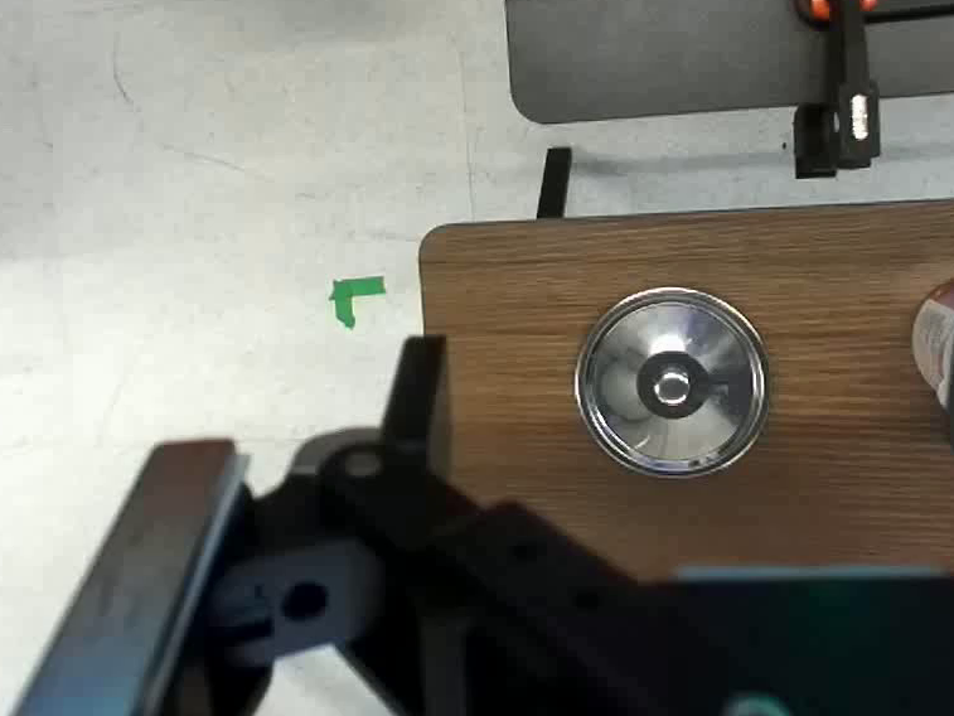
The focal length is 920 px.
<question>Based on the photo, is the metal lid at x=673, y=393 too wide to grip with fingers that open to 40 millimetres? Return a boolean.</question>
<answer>True</answer>
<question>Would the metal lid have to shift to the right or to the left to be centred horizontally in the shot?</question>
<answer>Left</answer>
